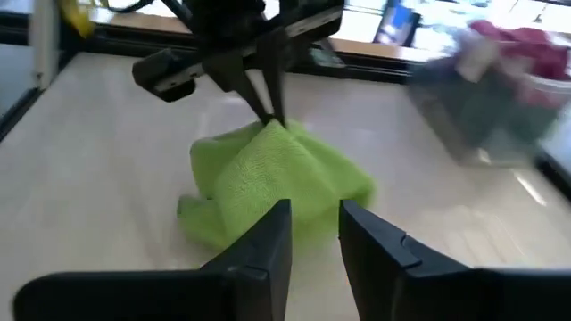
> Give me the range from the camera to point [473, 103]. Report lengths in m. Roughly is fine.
About 0.39 meters.
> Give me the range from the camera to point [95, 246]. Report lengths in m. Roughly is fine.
About 0.25 meters.
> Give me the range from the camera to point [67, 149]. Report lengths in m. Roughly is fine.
About 0.32 meters.
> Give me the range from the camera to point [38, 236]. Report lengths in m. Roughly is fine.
About 0.25 meters.
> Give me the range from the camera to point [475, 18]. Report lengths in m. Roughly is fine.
About 0.42 meters.
